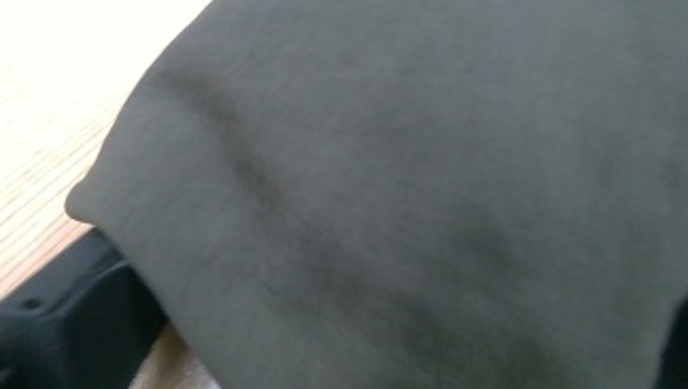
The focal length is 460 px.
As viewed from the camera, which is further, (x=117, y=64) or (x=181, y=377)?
(x=117, y=64)

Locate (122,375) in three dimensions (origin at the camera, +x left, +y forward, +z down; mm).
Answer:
(37, 74, 30)

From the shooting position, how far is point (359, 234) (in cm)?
7.2

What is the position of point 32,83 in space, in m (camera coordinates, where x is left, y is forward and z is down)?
(0.087, 0.124, -0.031)

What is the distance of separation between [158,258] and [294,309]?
2.5cm

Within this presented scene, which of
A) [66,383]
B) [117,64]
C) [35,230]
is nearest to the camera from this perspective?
[66,383]

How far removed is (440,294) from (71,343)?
5.3 centimetres

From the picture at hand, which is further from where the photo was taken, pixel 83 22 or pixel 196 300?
pixel 83 22

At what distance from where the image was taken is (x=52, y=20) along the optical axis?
0.135 meters

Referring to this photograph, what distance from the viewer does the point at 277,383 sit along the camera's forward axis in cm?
7.2

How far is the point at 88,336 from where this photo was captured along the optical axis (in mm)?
65

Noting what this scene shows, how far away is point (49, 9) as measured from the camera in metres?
0.137

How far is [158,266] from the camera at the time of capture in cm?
7.6

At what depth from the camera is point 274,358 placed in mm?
72

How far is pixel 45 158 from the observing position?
0.113 m
